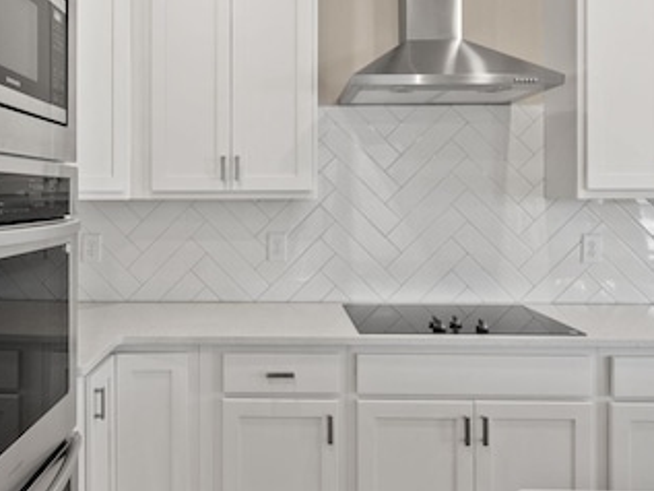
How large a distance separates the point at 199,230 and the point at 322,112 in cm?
68

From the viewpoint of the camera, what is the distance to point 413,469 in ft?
8.79

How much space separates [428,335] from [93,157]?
1.28 meters

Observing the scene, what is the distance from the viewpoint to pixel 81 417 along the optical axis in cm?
220

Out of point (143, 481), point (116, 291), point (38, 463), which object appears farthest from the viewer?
point (116, 291)

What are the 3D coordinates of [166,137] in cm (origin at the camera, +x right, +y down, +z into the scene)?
(-59, -39, 284)

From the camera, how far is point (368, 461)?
2.66 m

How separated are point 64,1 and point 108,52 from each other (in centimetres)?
119

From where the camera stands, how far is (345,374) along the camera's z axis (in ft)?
8.71

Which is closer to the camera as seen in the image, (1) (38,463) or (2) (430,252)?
(1) (38,463)

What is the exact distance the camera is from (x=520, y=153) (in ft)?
10.6

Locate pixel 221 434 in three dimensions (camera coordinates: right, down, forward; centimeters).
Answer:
(-35, 61, 264)

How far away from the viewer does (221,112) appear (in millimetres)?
2845

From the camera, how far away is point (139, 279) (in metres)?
3.16

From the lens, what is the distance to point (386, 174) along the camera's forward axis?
10.5 feet

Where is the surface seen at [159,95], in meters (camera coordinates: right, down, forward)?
(-0.61, -0.54, 2.82)

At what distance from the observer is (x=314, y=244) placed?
321 centimetres

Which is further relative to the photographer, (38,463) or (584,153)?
(584,153)

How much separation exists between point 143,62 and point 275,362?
117cm

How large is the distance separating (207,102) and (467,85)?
913 mm

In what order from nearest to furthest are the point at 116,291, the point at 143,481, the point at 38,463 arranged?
the point at 38,463
the point at 143,481
the point at 116,291

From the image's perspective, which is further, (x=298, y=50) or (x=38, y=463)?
(x=298, y=50)

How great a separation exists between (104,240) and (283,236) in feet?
2.36
